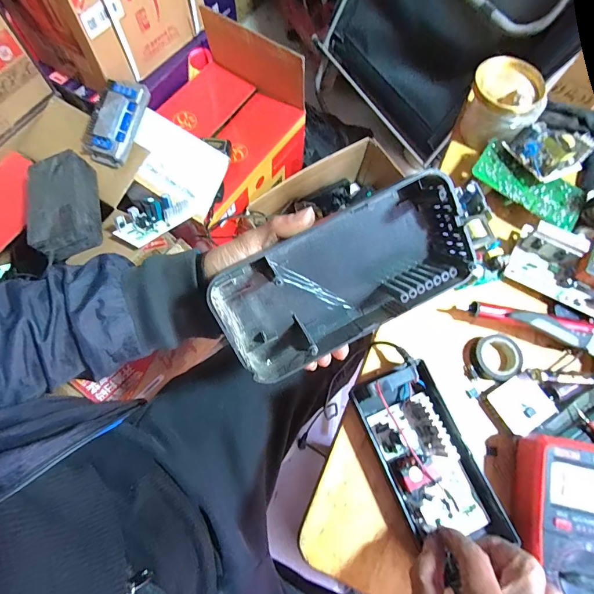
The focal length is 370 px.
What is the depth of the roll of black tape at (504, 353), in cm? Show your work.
Opposite edges: (470, 358), (523, 358)
Physical span ≈ 5.7 cm
Apparent span = 523 − 470 = 53 px
Distance = focal length × physical span / apparent span = 370 × 5.7 / 53 = 39.8 cm
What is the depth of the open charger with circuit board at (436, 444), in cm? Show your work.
Opposite edges: (413, 360), (513, 543)
Physical span ≈ 19.6 cm
Apparent span = √((513 − 413)² + (543 − 360)²) = 209 px
Distance = focal length × physical span / apparent span = 370 × 19.6 / 209 = 34.7 cm
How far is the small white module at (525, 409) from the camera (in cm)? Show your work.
Opposite edges: (503, 383), (537, 427)
Physical span ≈ 5.8 cm
Apparent span = √((537 − 503)² + (427 − 383)²) = 56 px
Distance = focal length × physical span / apparent span = 370 × 5.8 / 56 = 38.3 cm
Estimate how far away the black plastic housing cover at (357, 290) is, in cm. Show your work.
Opposite edges: (227, 339), (464, 217)
Physical span ≈ 22.4 cm
Apparent span = √((464 − 227)² + (339 − 217)²) = 267 px
Distance = focal length × physical span / apparent span = 370 × 22.4 / 267 = 31.0 cm
